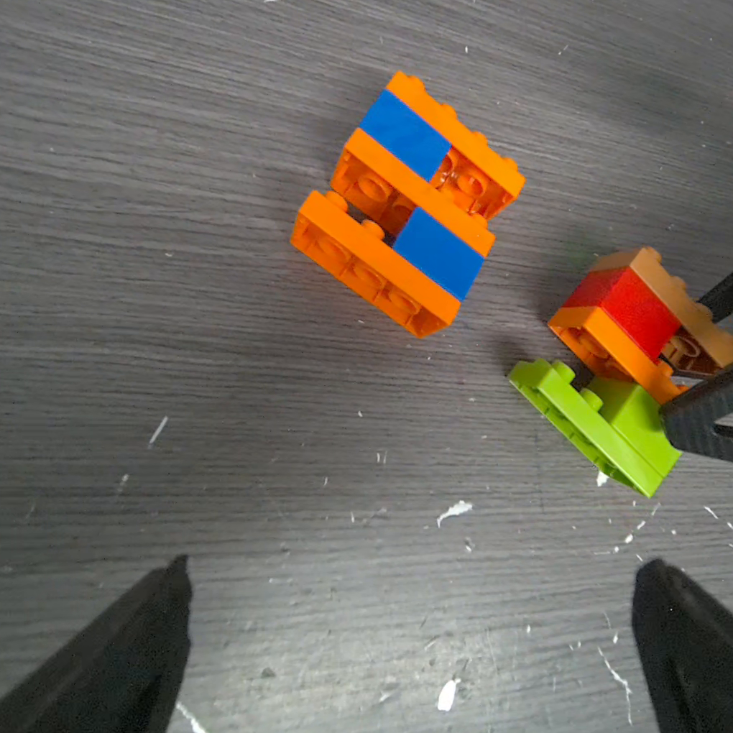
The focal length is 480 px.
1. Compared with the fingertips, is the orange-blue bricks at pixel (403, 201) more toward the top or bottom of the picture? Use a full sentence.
The orange-blue bricks at pixel (403, 201) is nearer the top of the picture than the fingertips.
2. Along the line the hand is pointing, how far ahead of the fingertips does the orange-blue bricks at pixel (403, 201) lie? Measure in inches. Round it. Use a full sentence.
Moving straight along its axis, the tool tip reaches the level of the orange-blue bricks at pixel (403, 201) after 4 in.
